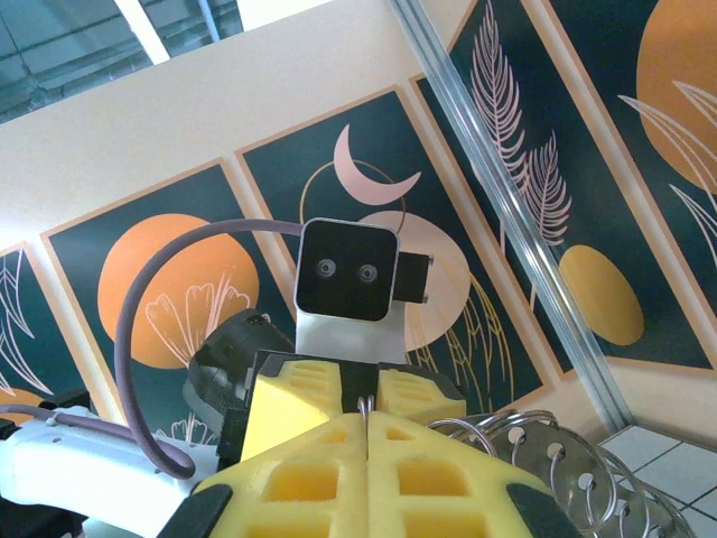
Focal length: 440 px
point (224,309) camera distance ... 29.7 in.
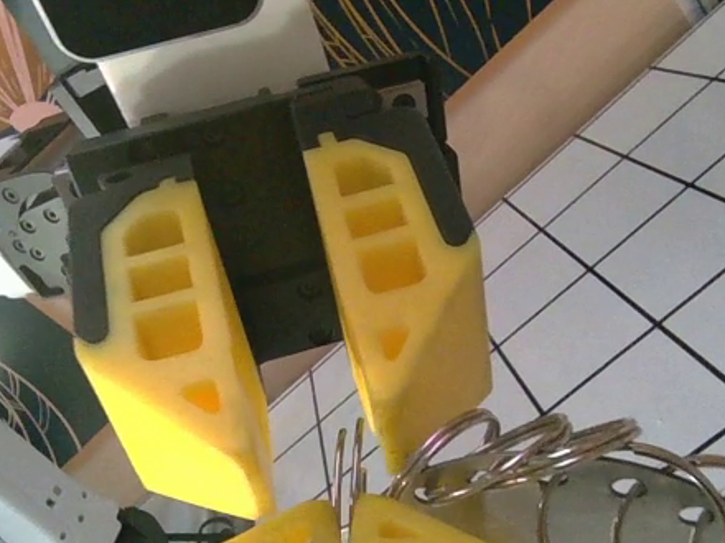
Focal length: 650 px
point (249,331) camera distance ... 6.6 in.
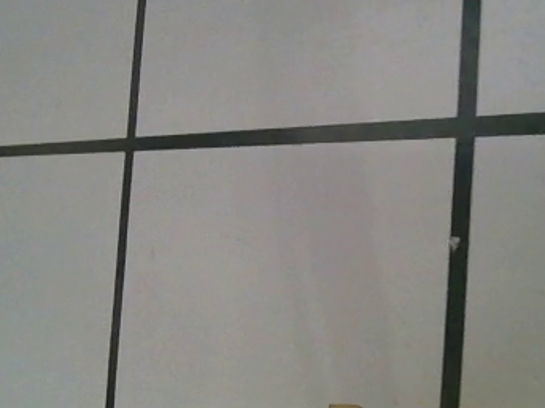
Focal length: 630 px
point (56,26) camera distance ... 8.3 in.
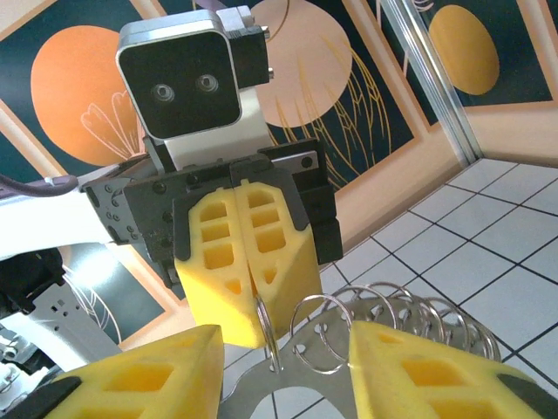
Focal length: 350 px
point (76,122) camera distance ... 26.6 in.
